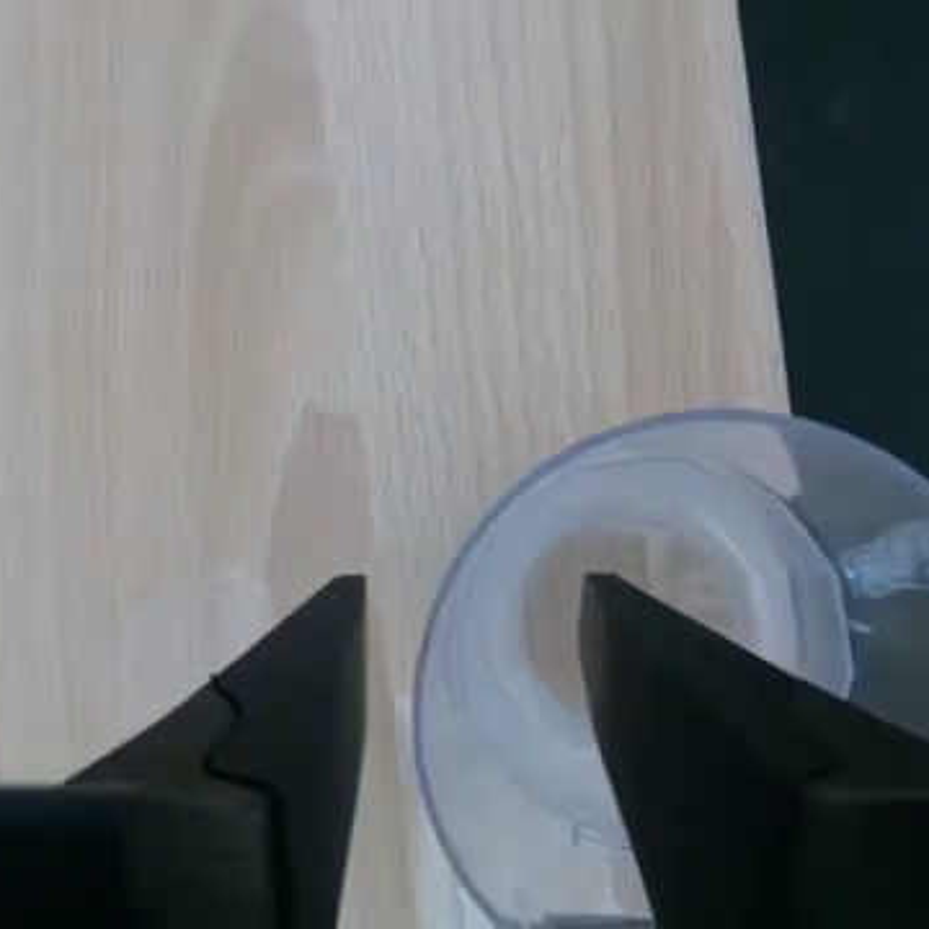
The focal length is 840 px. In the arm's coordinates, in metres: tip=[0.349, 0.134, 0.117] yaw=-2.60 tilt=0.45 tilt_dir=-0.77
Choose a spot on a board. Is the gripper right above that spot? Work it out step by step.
Board: at (138, 310)
Where the gripper would land: (491, 592)
Error right in the picture ≈ -0.082 m
Error up in the picture ≈ 0.064 m
Picture right, in the arm's axes = (cos(yaw), sin(yaw)) = (cos(-2.60), sin(-2.60)) = (-0.857, -0.516)
Picture up, in the arm's axes = (-sin(yaw), cos(yaw)) = (0.516, -0.857)
Move = error right × picture right + error up × picture up = -0.082 × (-0.857, -0.516) + 0.064 × (0.516, -0.857) = (0.103, -0.013) m
Target = tip + move = (0.349, 0.134) + (0.103, -0.013) = (0.452, 0.121) m
Length of the move = √(0.103² + (-0.013)²) = 0.104 m
Lined up (within 0.02 m)? 0.104 ≥ 0.02, so no
